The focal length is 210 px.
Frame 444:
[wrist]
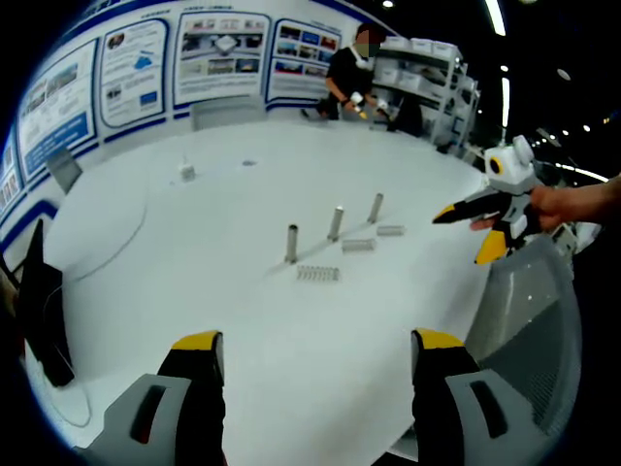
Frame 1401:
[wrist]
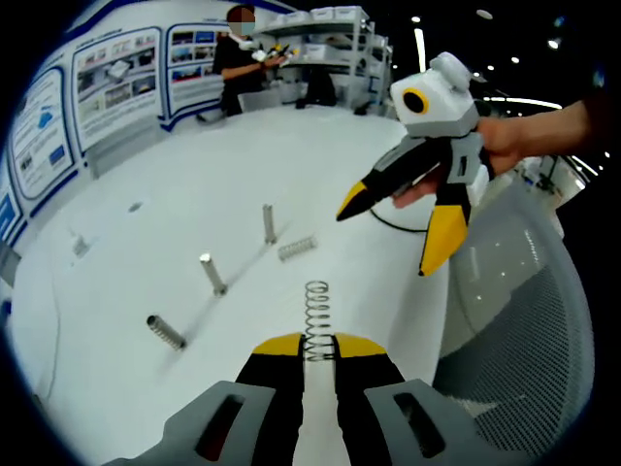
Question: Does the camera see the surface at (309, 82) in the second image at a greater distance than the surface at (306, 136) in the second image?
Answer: yep

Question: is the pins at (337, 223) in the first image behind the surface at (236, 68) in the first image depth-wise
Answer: nope

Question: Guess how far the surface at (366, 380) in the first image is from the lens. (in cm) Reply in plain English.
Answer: About 16.5 cm from the camera.

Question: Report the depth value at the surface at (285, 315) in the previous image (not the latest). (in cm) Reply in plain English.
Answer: Close to 21.4 cm.

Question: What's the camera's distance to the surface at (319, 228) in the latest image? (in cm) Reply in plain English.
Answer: Around 30.5 cm.

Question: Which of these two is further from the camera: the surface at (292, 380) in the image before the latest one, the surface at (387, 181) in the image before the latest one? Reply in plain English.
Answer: The surface at (387, 181) in the image before the latest one lies farther out.

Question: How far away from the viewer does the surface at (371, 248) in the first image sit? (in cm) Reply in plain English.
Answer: The surface at (371, 248) in the first image sits about 31.0 cm away.

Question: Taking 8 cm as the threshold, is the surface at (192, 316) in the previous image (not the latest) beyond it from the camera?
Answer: yep

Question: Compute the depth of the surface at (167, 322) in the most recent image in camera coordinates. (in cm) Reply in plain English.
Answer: Around 17.3 cm.

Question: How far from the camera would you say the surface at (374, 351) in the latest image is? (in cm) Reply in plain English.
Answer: Maybe 7.9 cm.

